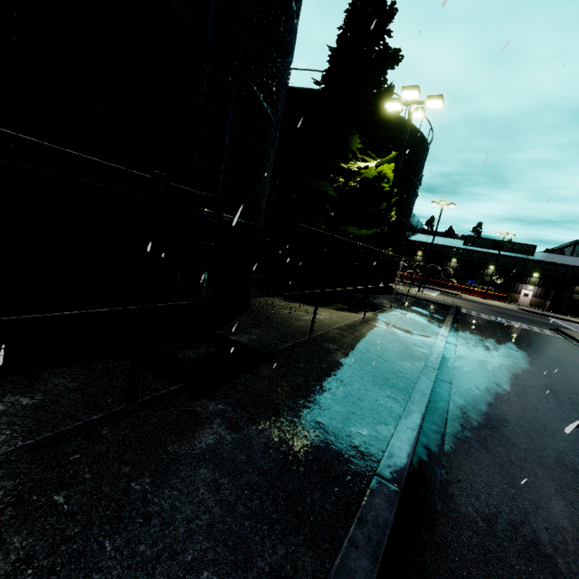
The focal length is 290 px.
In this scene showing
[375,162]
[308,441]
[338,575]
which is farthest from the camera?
[375,162]

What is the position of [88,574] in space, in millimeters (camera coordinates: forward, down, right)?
(2324, 2284, -1616)

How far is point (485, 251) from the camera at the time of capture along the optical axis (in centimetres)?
5112

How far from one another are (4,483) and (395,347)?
9.89 metres

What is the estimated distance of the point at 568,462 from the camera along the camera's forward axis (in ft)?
16.7

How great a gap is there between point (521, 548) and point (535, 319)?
114 ft

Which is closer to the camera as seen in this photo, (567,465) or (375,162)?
(567,465)

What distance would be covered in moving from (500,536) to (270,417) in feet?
10.1

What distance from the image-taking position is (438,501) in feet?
12.0

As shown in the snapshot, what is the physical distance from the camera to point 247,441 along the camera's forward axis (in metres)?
3.93

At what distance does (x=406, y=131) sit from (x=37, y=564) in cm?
1635

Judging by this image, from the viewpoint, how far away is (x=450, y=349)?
10.8 meters

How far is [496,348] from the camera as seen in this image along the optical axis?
1287 cm

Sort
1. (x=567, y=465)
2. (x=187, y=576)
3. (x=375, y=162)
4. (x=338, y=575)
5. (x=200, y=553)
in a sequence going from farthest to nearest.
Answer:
(x=375, y=162)
(x=567, y=465)
(x=200, y=553)
(x=187, y=576)
(x=338, y=575)

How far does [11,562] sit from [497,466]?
5.97 meters

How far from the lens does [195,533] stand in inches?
111

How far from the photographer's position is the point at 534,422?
6.37 m

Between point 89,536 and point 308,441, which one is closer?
point 89,536

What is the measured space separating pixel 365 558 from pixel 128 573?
1.99 meters

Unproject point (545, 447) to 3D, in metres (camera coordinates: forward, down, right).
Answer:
(5.45, 2.97, 4.81)

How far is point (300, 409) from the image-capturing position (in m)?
5.07

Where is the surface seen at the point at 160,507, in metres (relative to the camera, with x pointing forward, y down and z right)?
(2.96, 2.23, -1.32)
